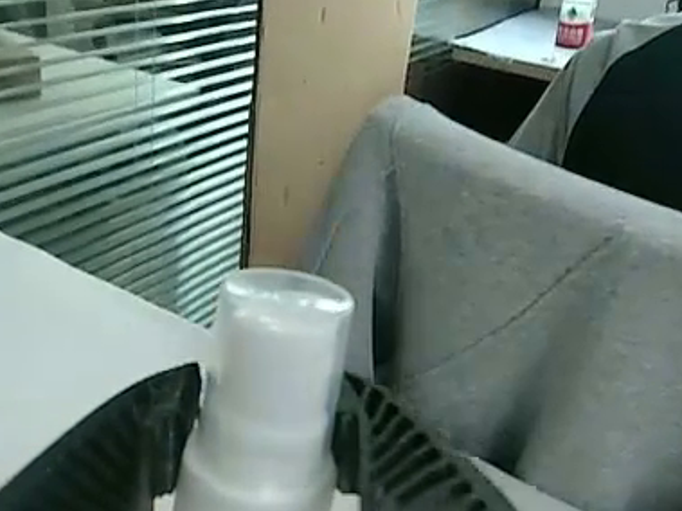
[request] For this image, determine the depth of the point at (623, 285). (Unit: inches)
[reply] around 17.8 inches
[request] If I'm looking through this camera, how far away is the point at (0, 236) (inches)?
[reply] around 27.8 inches
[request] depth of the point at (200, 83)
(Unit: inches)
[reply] around 44.2 inches
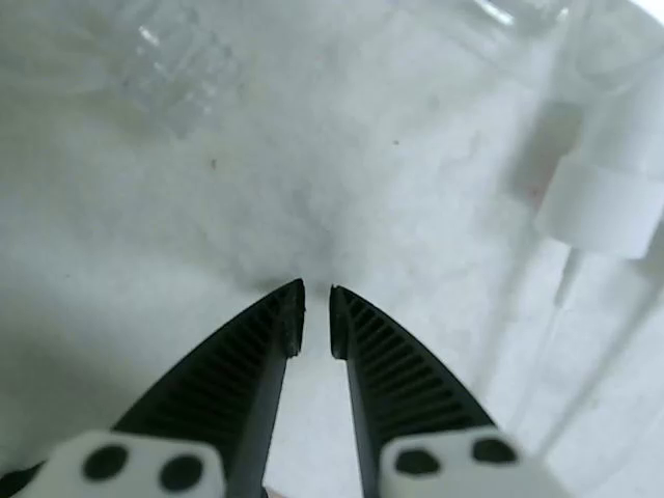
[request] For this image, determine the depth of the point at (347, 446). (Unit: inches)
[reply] around 6.2 inches
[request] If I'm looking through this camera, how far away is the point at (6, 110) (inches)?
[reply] around 4.4 inches
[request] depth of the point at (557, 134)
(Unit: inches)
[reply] around 4.5 inches
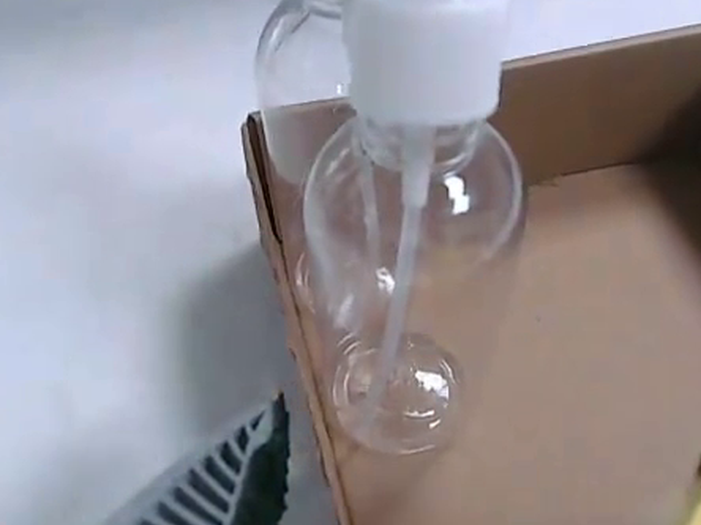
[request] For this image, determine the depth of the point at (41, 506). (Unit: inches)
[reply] around 7.4 inches
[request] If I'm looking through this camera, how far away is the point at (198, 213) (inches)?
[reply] around 9.5 inches
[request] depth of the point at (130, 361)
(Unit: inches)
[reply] around 8.2 inches
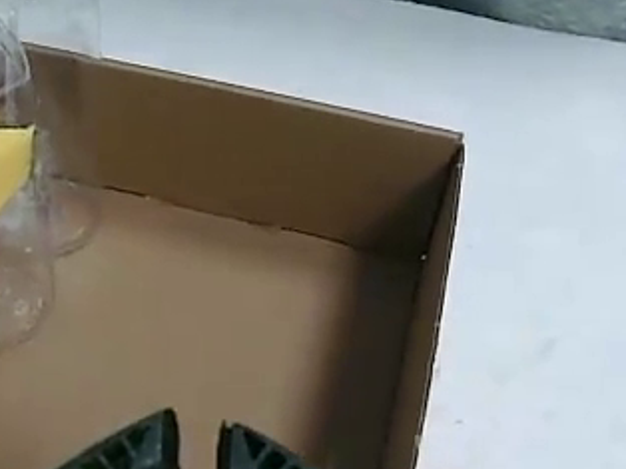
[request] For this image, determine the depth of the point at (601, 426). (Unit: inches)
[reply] around 11.2 inches
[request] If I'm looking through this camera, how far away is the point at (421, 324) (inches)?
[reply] around 10.5 inches
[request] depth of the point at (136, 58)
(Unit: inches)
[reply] around 16.0 inches
